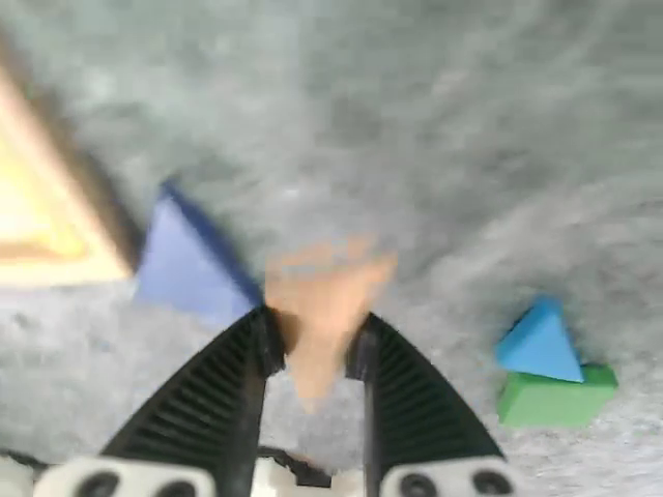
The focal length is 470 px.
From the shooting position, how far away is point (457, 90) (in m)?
0.104

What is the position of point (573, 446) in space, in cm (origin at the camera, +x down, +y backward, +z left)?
(9.5, -22.1, -11.6)

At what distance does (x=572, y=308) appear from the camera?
0.500 ft

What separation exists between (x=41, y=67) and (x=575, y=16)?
0.113 metres

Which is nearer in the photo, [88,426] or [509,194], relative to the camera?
[509,194]

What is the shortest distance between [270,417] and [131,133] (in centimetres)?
15.7

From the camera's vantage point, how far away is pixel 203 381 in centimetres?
9.7

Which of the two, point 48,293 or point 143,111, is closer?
point 143,111

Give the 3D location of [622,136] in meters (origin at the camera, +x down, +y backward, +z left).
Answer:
(-0.025, -0.109, -0.068)

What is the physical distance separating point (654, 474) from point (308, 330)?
22.6 centimetres

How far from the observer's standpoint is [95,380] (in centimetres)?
21.1

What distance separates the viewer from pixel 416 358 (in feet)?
0.353

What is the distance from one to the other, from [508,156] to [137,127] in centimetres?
9.1

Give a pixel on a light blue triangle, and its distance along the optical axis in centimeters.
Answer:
(539, 343), 15.5 centimeters

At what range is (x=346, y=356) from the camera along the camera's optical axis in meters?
0.123

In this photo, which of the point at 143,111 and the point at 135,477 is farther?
the point at 143,111

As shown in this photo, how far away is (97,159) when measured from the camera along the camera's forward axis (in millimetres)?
124

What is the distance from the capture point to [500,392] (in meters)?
0.193

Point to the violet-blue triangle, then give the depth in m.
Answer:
(188, 264), 0.137 m
